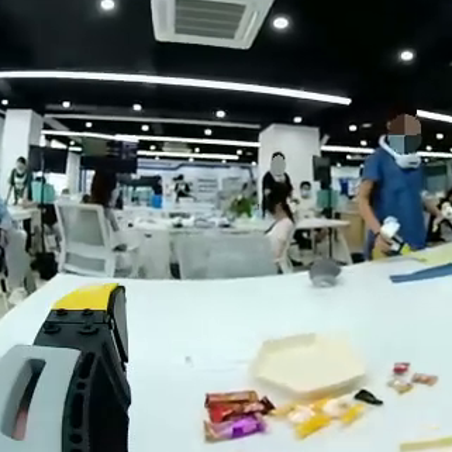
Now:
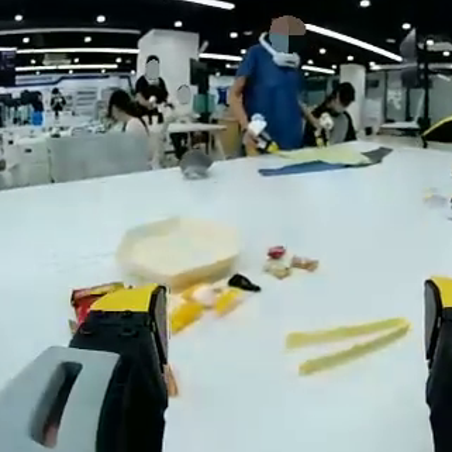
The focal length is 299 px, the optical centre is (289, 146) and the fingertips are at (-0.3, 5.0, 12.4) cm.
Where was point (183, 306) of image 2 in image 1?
[313, 417]
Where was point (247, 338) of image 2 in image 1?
[365, 445]
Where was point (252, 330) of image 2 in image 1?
[372, 438]
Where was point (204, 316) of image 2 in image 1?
[331, 425]
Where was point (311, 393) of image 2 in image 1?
out of view
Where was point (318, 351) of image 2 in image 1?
out of view
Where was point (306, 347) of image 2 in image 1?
out of view
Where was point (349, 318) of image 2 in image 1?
out of view
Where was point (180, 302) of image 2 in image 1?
[311, 413]
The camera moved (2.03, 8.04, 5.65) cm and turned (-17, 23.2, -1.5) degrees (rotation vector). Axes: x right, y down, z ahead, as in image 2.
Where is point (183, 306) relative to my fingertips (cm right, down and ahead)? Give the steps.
Same point in image 1: (313, 417)
Lens distortion: too large to triangulate
Estimated depth ≈ 30.8 cm
Right of the camera ≈ -12.8 cm
Down from the camera ≈ 19.3 cm
From the fingertips = (right, down, depth) - fingertips = (-12.8, 19.3, 30.8) - (-0.3, 5.0, 12.4) = (-12.5, 14.3, 18.4) cm
Between the fingers? no
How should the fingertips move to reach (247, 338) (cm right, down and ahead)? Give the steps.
Same point in image 1: (365, 445)
Lens distortion: too large to triangulate
Estimated depth ≈ 28.0 cm
Right of the camera ≈ -4.8 cm
Down from the camera ≈ 21.3 cm
From the fingertips = (right, down, depth) - fingertips = (-4.8, 21.3, 28.0) - (-0.3, 5.0, 12.4) = (-4.5, 16.3, 15.6) cm
Between the fingers? no
